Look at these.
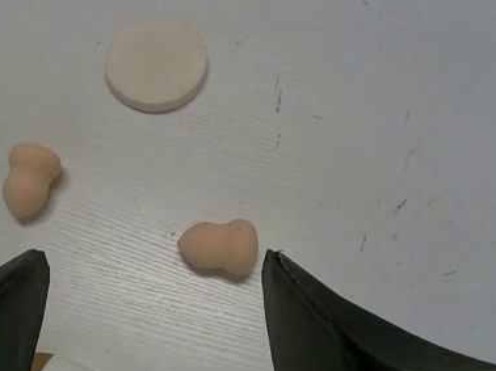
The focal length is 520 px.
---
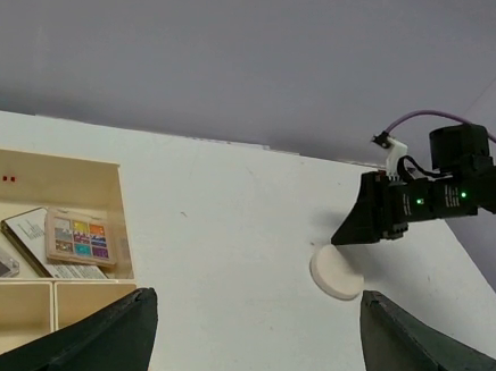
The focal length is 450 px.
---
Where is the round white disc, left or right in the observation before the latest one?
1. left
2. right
1
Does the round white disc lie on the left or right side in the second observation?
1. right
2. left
1
